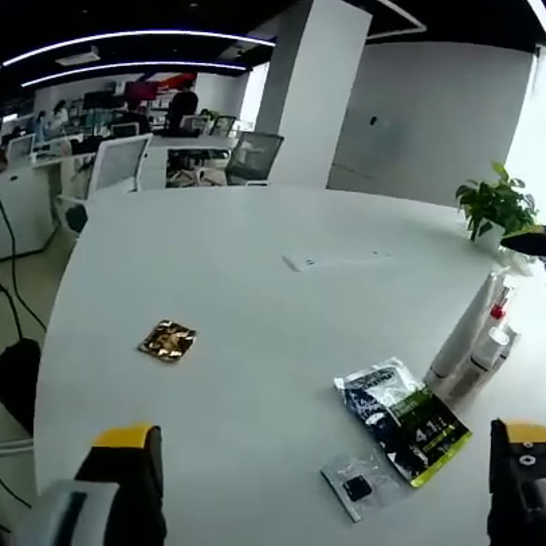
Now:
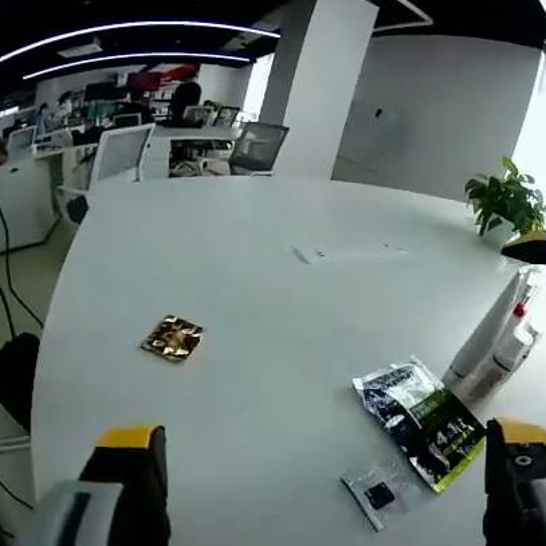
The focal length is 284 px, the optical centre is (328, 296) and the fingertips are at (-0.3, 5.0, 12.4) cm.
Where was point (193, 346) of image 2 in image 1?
[186, 348]
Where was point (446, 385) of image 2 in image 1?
[427, 385]
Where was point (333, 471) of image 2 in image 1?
[314, 466]
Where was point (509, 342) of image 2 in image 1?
[485, 343]
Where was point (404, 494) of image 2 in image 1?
[381, 487]
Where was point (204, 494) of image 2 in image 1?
[195, 486]
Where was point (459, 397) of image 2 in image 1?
[440, 397]
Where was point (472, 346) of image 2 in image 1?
[451, 347]
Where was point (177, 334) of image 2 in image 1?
[172, 337]
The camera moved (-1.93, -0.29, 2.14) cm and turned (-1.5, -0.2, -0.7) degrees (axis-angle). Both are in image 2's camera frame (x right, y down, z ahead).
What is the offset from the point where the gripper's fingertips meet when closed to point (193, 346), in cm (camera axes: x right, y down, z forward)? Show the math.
In image 1: (186, 348)
Lens distortion: too large to triangulate
Depth by eye ≈ 29.4 cm
Right of the camera ≈ -15.4 cm
Down from the camera ≈ 5.7 cm
Offset = (right, down, depth) - fingertips = (-15.4, 5.7, 29.4) - (-0.3, 5.0, 12.4) = (-15.1, 0.7, 17.0) cm
Between the fingers? no
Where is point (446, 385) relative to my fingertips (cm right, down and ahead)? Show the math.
In image 1: (427, 385)
Lens distortion: too large to triangulate
Depth by eye ≈ 32.8 cm
Right of the camera ≈ 15.0 cm
Down from the camera ≈ 11.4 cm
Offset = (right, down, depth) - fingertips = (15.0, 11.4, 32.8) - (-0.3, 5.0, 12.4) = (15.3, 6.4, 20.4) cm
Between the fingers? no
